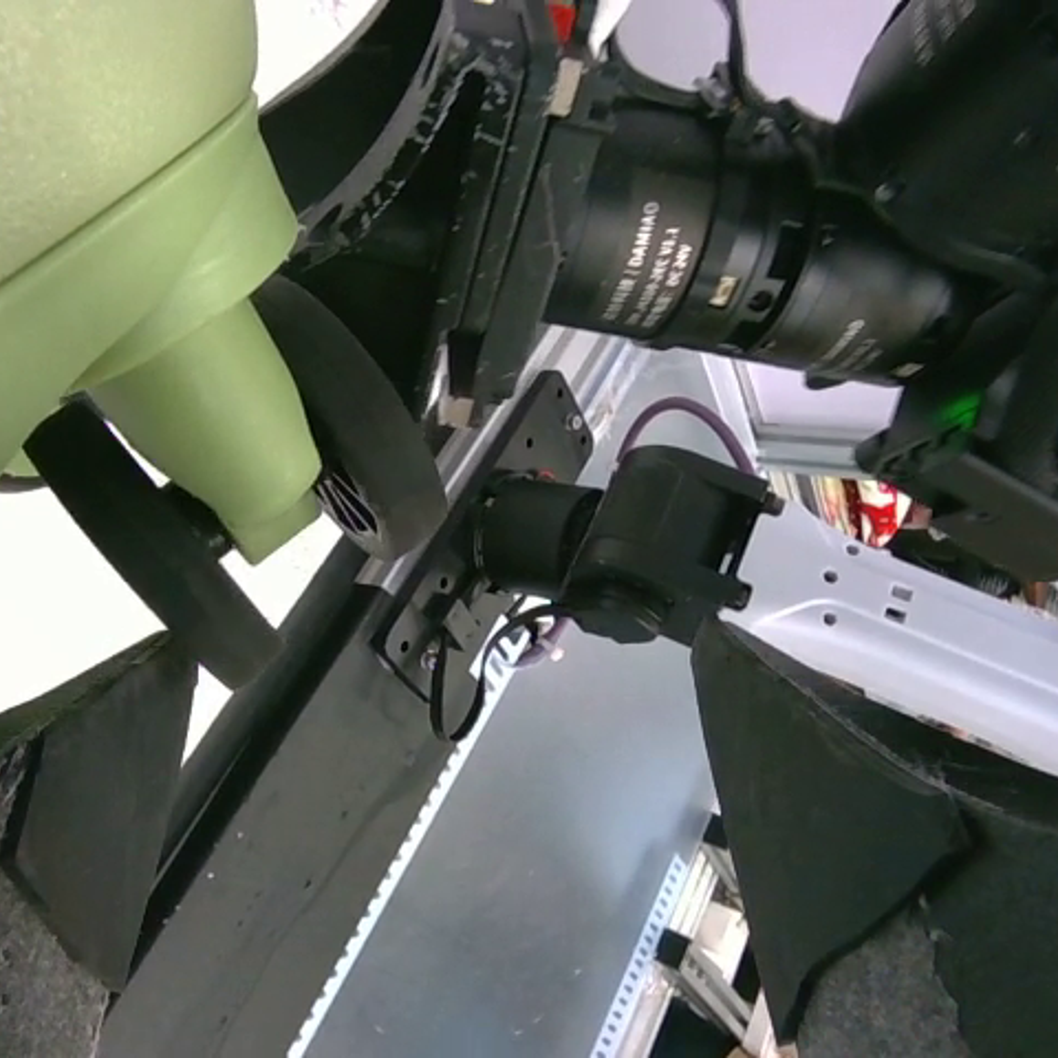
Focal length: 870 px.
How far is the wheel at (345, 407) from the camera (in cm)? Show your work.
Physical size ≈ 4.8 cm
Edges: (293, 280), (405, 551)
Size in pixels = √((405 − 293)² + (551 − 280)²) = 293 px
Distance = focal length × physical size / size in pixels = 870 × 4.8 / 293 = 14.3 cm
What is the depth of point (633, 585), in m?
0.379
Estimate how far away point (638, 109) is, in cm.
18.2
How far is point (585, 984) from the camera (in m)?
0.658
